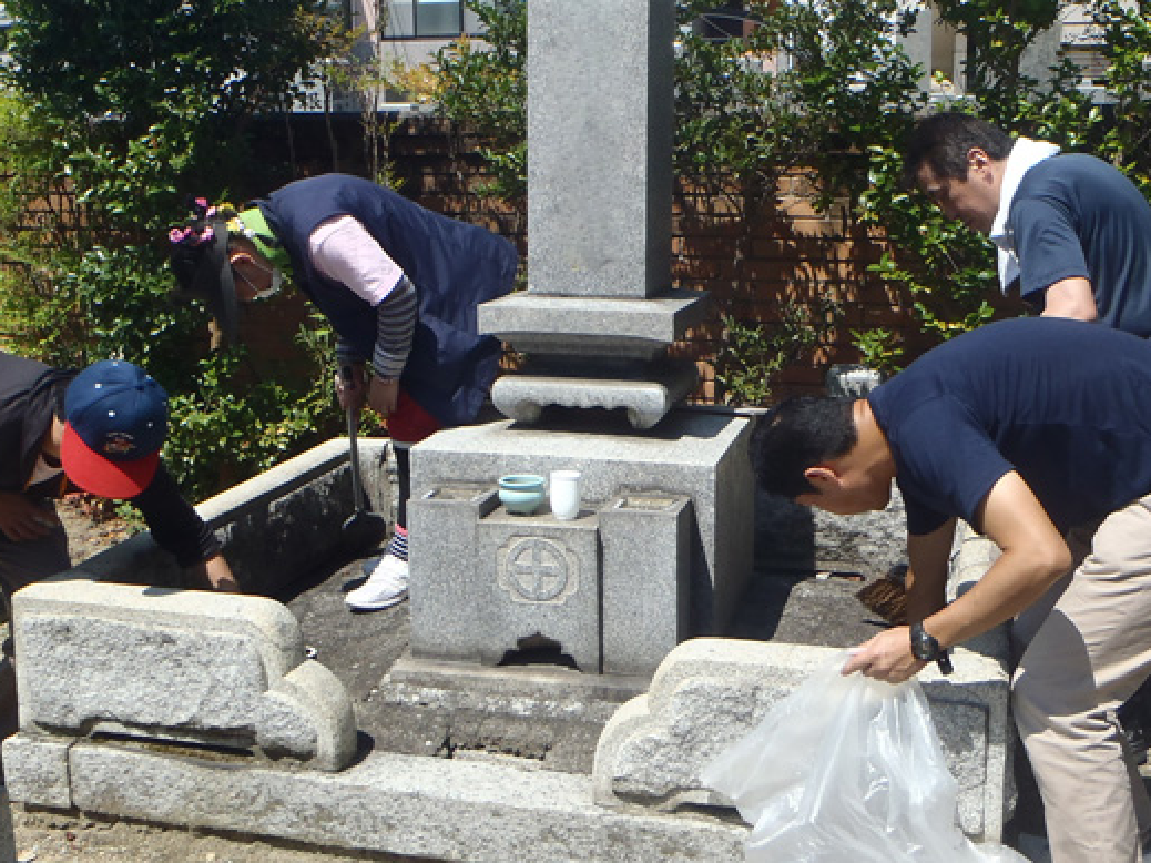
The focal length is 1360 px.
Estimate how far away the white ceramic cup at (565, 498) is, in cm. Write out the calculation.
Endpoints: (565, 469), (565, 520)
True size ≈ 15.1 cm
Apparent size = 520 − 469 = 51 px
Distance = focal length × true size ÷ apparent size = 1360 × 15.1 ÷ 51 = 402.7 cm
